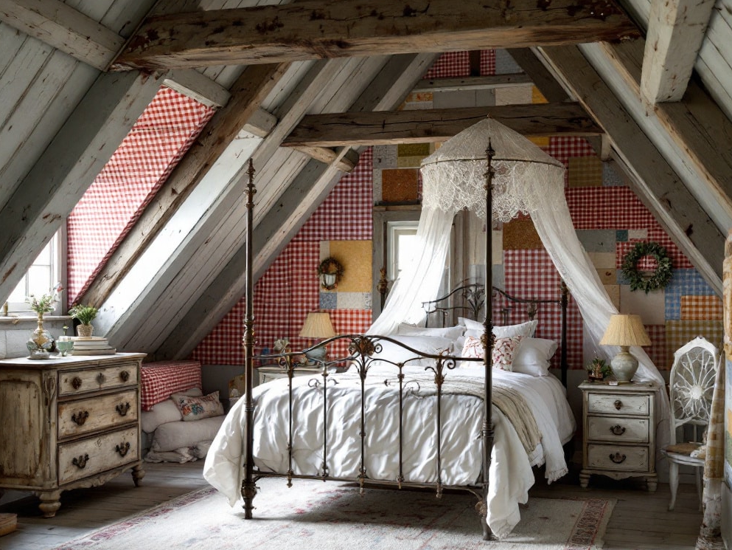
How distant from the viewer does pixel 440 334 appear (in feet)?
22.2

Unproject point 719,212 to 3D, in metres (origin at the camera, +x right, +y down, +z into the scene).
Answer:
(1.83, -0.33, 4.30)

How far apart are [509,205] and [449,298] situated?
1.61 metres

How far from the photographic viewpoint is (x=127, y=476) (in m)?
6.08

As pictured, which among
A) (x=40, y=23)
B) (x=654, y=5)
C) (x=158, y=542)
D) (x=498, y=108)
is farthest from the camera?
(x=498, y=108)

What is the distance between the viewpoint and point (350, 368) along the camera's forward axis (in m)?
6.51

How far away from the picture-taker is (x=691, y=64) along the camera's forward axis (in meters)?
3.06

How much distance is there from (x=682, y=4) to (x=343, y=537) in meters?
3.17

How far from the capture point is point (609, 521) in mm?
4926

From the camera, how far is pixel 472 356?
6370 millimetres

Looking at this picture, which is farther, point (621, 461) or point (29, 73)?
point (621, 461)

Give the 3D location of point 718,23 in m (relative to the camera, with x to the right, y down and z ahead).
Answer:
(1.09, -0.77, 2.56)

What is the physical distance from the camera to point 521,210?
597cm

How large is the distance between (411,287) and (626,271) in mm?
1812

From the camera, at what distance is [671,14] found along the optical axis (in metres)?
2.57

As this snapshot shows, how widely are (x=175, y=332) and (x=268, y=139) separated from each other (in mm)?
2585

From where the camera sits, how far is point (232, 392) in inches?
292

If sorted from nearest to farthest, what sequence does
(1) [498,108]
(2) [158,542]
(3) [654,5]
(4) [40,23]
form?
(3) [654,5] → (4) [40,23] → (2) [158,542] → (1) [498,108]

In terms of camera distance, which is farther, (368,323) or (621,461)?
(368,323)

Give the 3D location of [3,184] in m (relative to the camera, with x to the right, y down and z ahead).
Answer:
(-1.88, -0.47, 4.28)

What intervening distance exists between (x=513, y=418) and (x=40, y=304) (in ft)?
10.0

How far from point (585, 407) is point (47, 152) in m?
3.97

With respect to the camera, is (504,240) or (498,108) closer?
(498,108)
